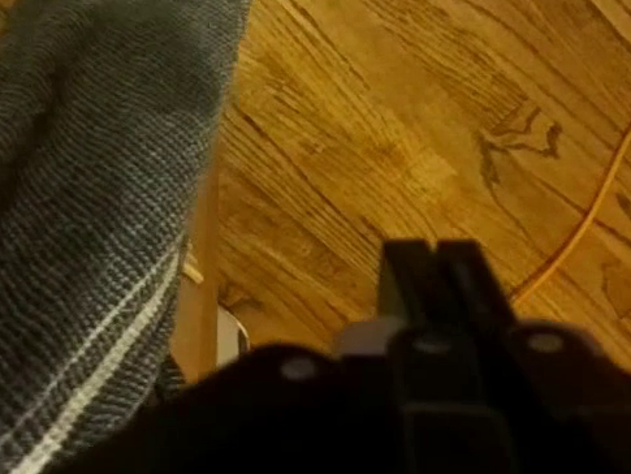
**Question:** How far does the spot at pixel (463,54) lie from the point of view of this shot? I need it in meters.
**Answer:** 1.054 m

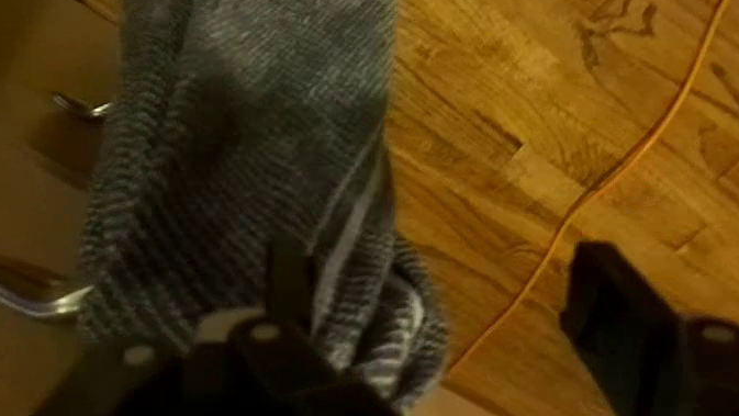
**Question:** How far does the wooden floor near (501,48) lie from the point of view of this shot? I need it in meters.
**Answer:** 1.044 m

